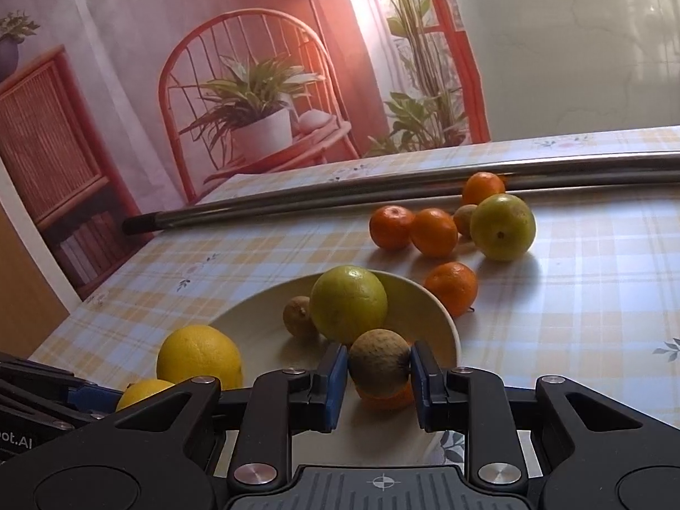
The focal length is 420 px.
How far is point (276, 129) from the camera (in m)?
0.857
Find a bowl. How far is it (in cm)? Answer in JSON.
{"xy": [368, 436], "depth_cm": 19.3}
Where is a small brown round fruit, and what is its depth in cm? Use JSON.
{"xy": [297, 316], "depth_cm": 26.7}
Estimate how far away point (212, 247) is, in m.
0.472
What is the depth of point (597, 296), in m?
0.226
